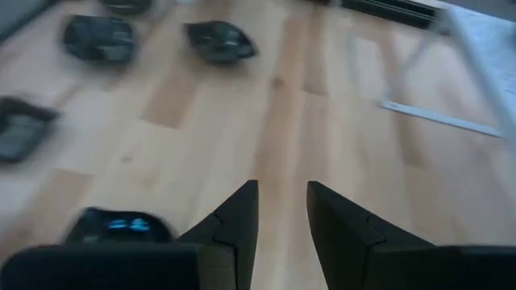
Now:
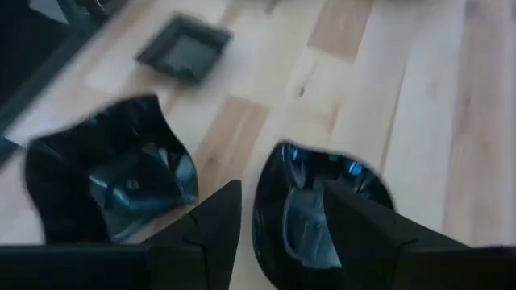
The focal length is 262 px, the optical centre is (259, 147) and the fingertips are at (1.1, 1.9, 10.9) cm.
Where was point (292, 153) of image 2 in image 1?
[97, 217]
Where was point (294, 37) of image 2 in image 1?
[128, 111]
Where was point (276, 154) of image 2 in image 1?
[82, 220]
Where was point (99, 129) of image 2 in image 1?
out of view
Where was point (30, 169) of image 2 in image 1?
out of view
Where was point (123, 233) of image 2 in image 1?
out of view
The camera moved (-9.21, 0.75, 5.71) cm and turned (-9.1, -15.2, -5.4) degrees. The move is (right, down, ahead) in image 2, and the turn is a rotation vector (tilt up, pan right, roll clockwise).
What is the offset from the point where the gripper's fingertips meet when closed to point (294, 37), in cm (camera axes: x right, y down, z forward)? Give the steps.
Match in image 1: (128, 111)
Lens distortion: small
Corrected for the turn = (128, 111) rotated by (9.1, 15.2, 5.4) degrees = (209, 64)
Shift in x = 209 - 294 = -85 px
Pixels from centre = 209 - 259 = -50 px
Depth = (focal length * move right - pixels from centre * move ahead) / shift = (262 * (-9.21) - (-50) * 5.71) / (-85) = (-2413.02 - (-285.5)) / (-85) = -2127.52 / (-85) = 25.0 cm
Right of the camera = (x - centre x) * depth / focal length = (294 - 259) * 25.0 / 262 = 3.3 cm
Down from the camera = (y - centre y) * depth / focal length = (37 - 147) * 25.0 / 262 = -10.5 cm
Offset = (right, down, depth) - fingertips = (3.3, -10.5, 25.0) - (1.1, 1.9, 10.9) = (2.2, -12.4, 14.1) cm
Between the fingers? no
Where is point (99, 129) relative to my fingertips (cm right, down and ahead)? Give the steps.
Match in image 1: out of view, so can't triangulate
Estimated depth ≈ 17.2 cm
Right of the camera = (x - centre x) * depth / focal length = (99 - 259) * 17.2 / 262 = -10.5 cm
Down from the camera = (y - centre y) * depth / focal length = (129 - 147) * 17.2 / 262 = -1.2 cm
Offset = (right, down, depth) - fingertips = (-10.5, -1.2, 17.2) - (1.1, 1.9, 10.9) = (-11.6, -3.1, 6.3) cm
Between the fingers? no
